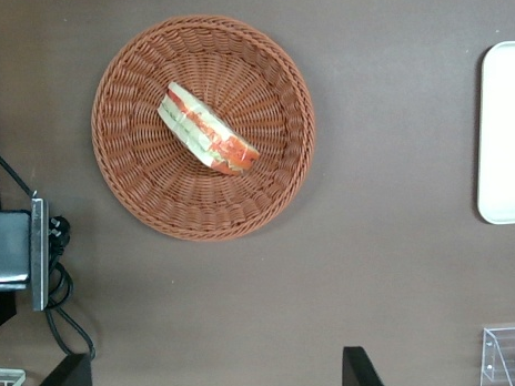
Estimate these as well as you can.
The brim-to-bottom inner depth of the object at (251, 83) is 1.7 inches.
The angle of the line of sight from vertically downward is 7 deg.
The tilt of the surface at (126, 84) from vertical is 37 deg.
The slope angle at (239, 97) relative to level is 1 deg.
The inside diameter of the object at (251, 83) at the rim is 10.9 inches.
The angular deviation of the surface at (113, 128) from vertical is 37 deg.
